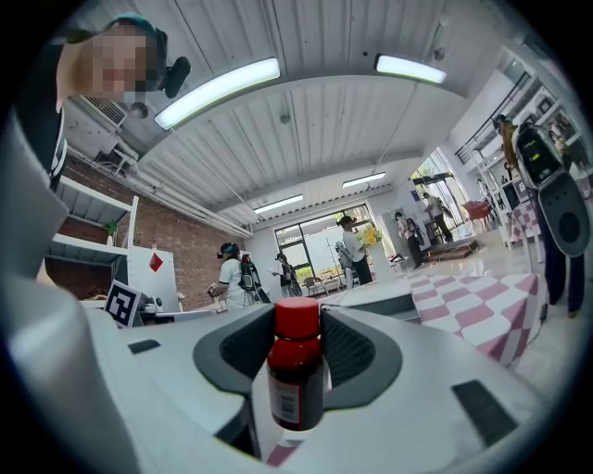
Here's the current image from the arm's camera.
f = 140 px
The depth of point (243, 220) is 4.5 m.
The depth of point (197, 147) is 1.6 m.
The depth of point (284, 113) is 1.6 m.
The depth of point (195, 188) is 2.4 m.
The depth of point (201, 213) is 2.7 m.
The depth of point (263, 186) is 3.1 m.
